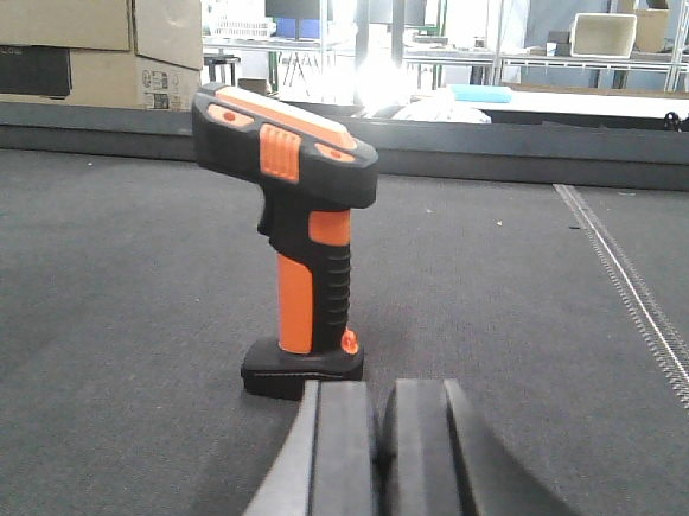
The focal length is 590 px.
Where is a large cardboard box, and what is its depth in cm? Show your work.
Location: (107, 77)
Edges: (99, 106), (102, 52)
Apparent size = √((102 − 99)² + (106 − 52)²) = 54 px
Physical size ≈ 8.4 cm
Depth = focal length × physical size / apparent size = 590 × 8.4 / 54 = 91.8 cm
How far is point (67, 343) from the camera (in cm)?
42.0
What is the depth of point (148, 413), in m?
0.349
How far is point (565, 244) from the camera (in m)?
0.642
